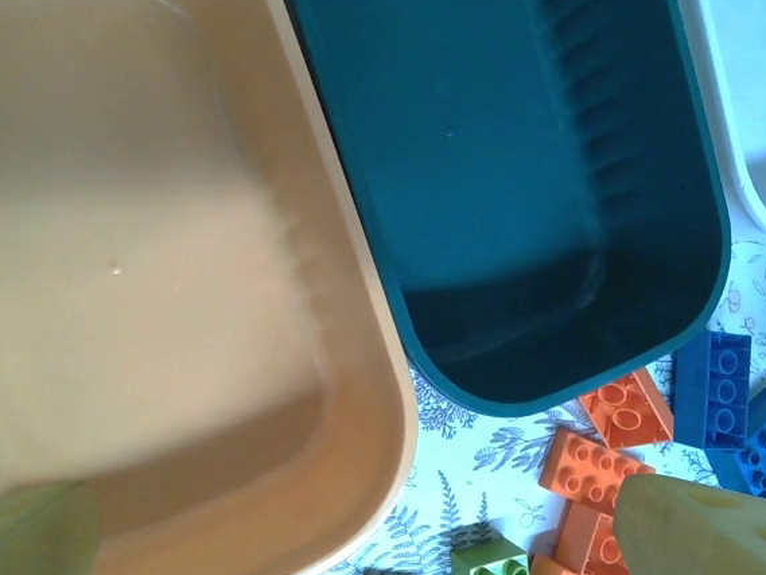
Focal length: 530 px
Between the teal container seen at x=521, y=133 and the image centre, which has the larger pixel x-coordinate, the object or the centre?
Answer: the object
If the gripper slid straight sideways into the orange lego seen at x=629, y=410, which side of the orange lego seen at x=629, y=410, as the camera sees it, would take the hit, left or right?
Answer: left
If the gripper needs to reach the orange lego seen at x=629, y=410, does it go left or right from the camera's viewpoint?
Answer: right
